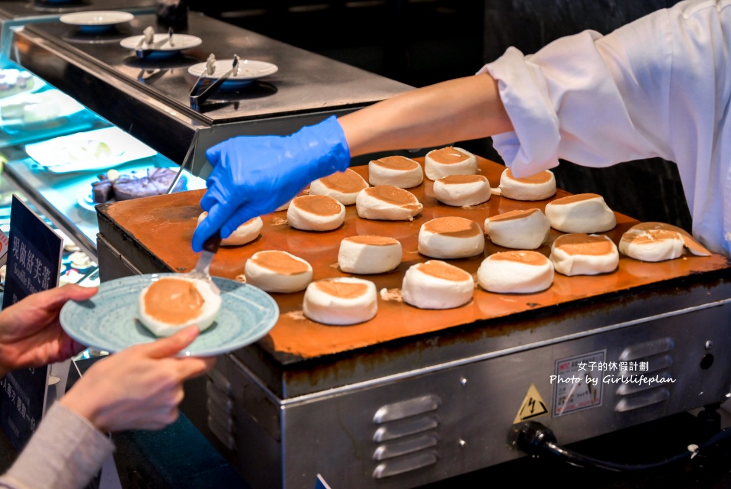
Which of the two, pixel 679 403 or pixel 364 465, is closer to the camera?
pixel 364 465

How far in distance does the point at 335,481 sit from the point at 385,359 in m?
0.24

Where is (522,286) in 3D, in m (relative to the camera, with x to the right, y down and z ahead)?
(0.31, 0.08, 1.54)

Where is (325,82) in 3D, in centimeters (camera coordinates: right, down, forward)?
(-14, -57, 275)

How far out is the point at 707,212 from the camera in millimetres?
1785

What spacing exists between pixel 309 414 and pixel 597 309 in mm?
610

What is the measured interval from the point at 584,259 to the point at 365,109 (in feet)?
1.83

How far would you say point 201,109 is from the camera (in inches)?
92.7

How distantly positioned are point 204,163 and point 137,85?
0.63 metres

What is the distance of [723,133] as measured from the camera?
172 centimetres

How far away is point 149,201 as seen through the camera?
2068 millimetres

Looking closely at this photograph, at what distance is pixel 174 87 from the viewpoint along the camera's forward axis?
2645mm

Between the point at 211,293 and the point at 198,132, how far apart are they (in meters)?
0.95

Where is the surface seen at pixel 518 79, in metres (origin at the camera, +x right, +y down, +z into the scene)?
(0.32, -0.35, 1.65)

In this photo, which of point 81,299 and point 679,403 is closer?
point 81,299

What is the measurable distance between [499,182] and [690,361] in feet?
2.49

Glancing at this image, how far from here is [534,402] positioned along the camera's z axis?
1538mm

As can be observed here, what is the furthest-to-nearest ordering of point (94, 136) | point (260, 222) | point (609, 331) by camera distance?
1. point (94, 136)
2. point (260, 222)
3. point (609, 331)

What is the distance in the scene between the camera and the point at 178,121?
229cm

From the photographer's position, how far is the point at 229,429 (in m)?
1.50

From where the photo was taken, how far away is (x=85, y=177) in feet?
10.2

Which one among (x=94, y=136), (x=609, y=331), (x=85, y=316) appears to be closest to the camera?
(x=85, y=316)
